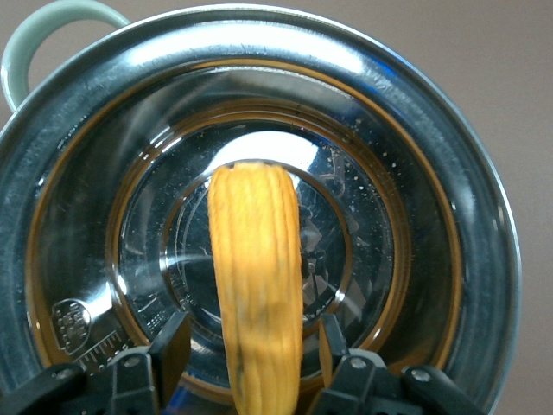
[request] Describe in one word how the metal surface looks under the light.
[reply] Shiny
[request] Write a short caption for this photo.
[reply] Toy corn above a metal pot
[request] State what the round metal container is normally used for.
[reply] Cooking food
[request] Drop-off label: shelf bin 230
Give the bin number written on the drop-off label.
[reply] Bin 230
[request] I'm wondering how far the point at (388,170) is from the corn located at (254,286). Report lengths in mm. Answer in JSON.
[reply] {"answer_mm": 98}
